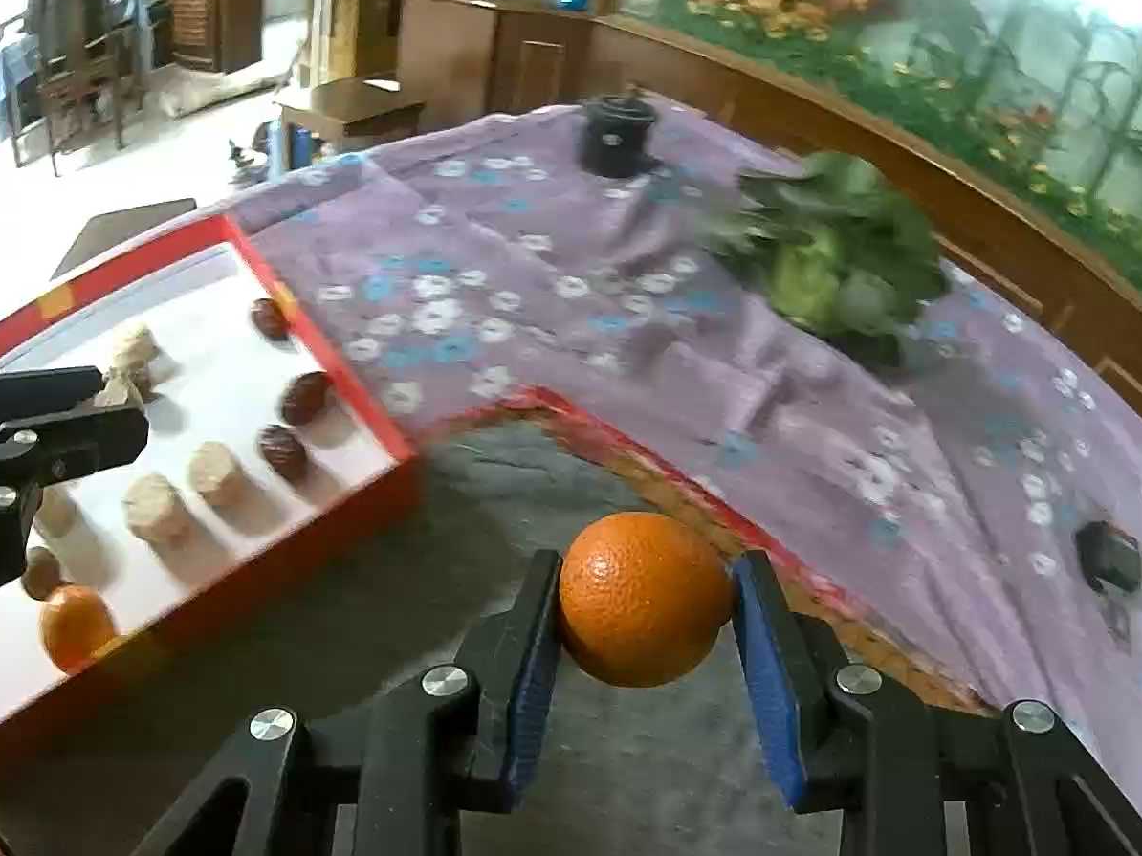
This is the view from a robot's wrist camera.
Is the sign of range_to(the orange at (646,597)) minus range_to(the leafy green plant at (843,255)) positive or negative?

Negative.

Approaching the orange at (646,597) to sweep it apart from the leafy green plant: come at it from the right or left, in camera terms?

Right.

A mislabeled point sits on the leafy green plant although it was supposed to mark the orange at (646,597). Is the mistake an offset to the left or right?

Right.

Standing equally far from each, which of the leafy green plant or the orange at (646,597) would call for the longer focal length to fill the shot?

The orange.

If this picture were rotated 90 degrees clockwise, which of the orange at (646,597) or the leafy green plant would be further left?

The orange.

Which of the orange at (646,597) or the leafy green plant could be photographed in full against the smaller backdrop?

The orange.

